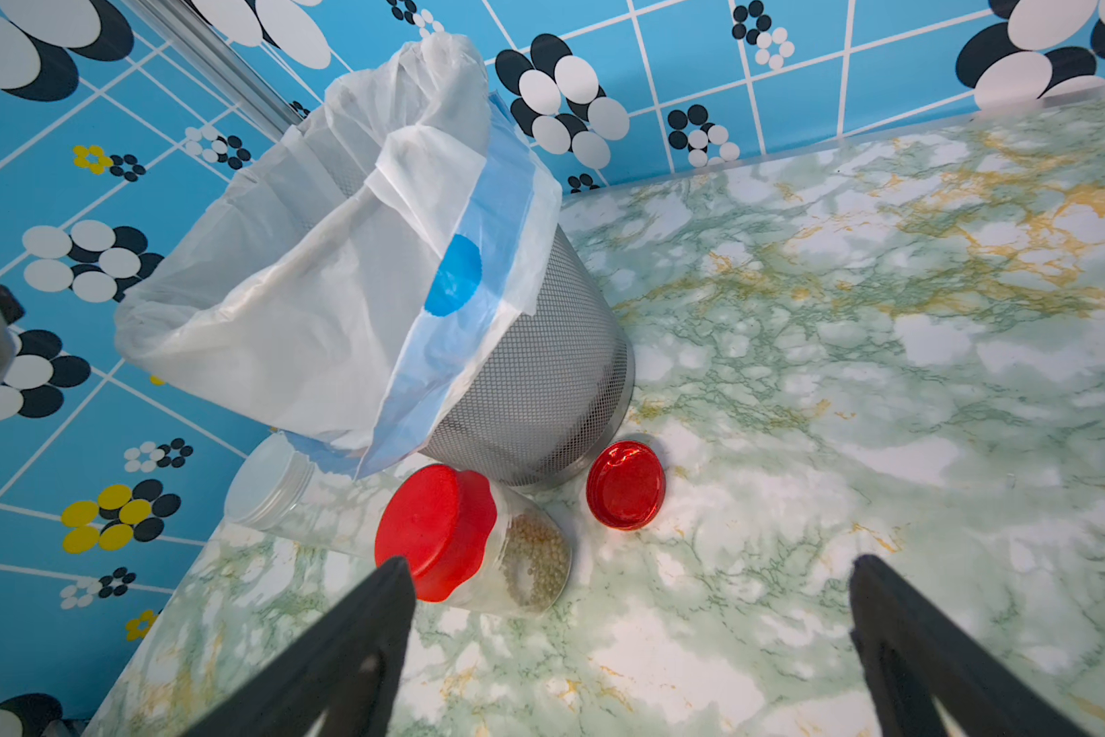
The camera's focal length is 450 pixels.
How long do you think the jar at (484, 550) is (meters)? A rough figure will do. I'd say 0.14m.
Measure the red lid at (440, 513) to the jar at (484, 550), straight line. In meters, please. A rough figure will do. Straight line: 0.03m.
